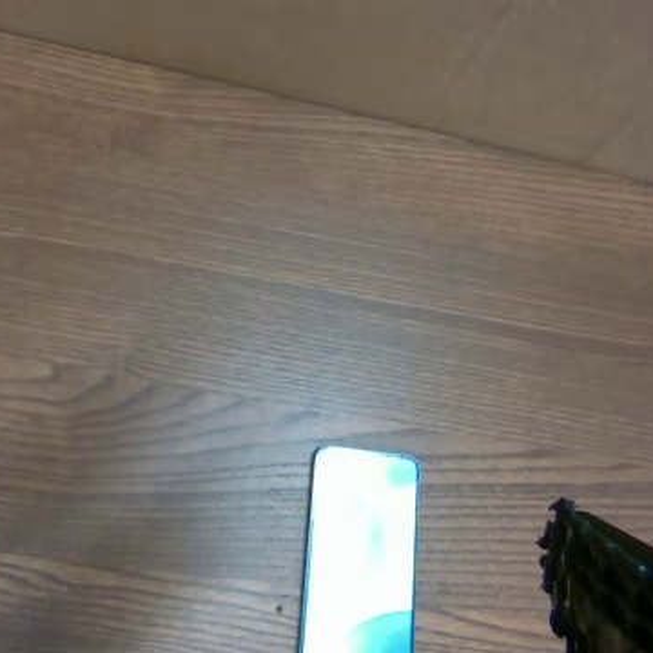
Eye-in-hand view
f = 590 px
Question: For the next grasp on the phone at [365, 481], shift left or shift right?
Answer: right

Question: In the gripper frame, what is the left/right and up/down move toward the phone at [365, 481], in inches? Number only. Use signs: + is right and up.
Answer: [2.5, -7.9]

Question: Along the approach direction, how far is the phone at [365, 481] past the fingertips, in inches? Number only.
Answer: 9.7

